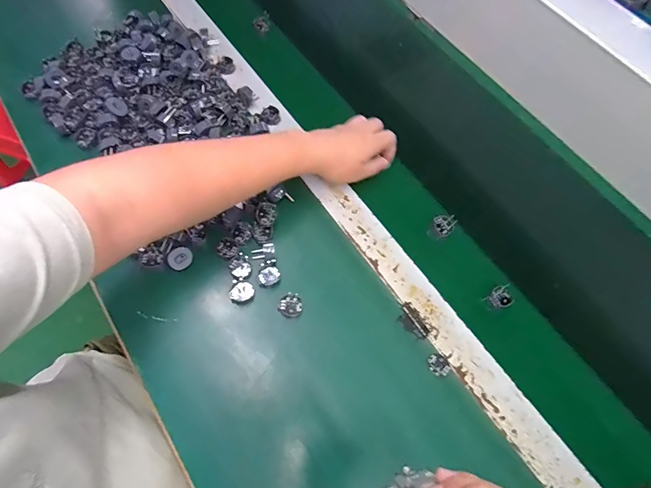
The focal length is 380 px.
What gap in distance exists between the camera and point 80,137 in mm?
486

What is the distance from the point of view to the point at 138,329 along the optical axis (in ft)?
1.350

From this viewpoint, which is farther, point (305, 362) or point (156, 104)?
point (156, 104)

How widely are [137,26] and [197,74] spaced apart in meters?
0.145

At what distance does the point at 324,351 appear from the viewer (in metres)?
0.436

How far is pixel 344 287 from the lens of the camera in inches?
18.40

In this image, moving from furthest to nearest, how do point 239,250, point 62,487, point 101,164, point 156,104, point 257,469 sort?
point 156,104 → point 239,250 → point 257,469 → point 101,164 → point 62,487

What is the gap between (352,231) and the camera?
1.640 feet

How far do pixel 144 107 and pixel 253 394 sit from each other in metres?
0.415

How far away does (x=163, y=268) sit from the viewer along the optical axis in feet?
1.421

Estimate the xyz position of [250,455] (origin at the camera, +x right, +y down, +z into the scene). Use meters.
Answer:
(-0.079, 0.223, 0.388)

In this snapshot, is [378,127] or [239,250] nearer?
[239,250]

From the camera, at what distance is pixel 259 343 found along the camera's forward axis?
0.424 metres

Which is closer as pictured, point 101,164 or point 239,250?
point 101,164

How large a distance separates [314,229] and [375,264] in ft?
0.296

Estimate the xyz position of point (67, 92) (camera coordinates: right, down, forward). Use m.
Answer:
(-0.367, -0.216, 0.499)

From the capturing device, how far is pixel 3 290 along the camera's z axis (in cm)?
21.1

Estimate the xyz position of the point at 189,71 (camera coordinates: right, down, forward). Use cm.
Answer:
(-20.1, -25.4, 53.6)

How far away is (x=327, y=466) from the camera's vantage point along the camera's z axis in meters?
0.397

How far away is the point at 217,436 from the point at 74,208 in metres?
0.276

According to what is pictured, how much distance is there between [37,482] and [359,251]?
0.379 metres

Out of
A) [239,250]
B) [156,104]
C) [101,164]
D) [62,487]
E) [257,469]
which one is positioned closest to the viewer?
[62,487]

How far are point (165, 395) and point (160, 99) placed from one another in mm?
401
